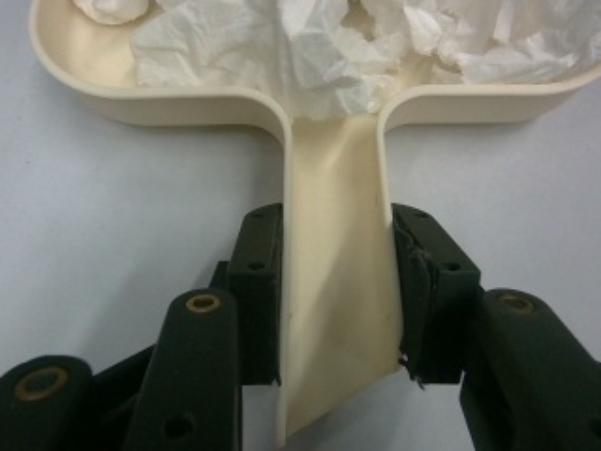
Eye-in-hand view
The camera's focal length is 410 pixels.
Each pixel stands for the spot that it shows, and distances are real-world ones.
The direct distance between the spot at pixel (265,181) and the spot at pixel (196,158) works out to 24 millimeters.
Ranking the spot at pixel (369,350) and the spot at pixel (91,139) by depth, the farther comes out as the spot at pixel (91,139).
The spot at pixel (156,196) is at a depth of 127 millimeters.
The spot at pixel (51,230) lies at roughly 123 millimeters from the camera.
